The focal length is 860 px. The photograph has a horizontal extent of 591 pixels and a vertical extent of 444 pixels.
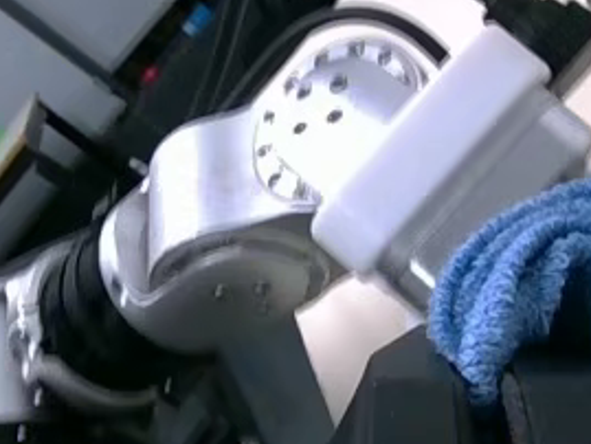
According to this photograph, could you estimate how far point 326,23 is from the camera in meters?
0.24

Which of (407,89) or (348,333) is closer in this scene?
(407,89)

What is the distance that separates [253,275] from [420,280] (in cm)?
12.9

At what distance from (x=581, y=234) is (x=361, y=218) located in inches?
2.41

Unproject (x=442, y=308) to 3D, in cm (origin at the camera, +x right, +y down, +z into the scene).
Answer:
(1.4, 0.9, 8.3)

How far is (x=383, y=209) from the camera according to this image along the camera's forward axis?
140mm

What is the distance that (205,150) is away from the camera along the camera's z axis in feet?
0.86

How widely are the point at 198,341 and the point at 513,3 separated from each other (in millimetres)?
183

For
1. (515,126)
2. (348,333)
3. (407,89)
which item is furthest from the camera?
(348,333)

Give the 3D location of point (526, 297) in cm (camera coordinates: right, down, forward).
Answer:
(2.2, 0.7, 7.9)

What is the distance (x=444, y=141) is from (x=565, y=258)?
0.06 m

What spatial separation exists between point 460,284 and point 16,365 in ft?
0.90

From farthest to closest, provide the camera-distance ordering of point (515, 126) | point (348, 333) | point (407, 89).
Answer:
point (348, 333) → point (407, 89) → point (515, 126)

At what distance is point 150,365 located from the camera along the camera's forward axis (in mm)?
311

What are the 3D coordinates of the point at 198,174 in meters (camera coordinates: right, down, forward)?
(-0.028, -0.014, 0.260)

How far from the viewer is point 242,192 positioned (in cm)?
25.1

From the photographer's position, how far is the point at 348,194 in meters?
0.14

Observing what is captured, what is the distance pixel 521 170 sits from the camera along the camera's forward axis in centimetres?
14.1

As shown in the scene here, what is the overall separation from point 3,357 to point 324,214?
221 millimetres

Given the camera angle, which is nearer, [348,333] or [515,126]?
[515,126]

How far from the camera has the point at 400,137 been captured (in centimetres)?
14.2

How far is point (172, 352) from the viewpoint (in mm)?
303
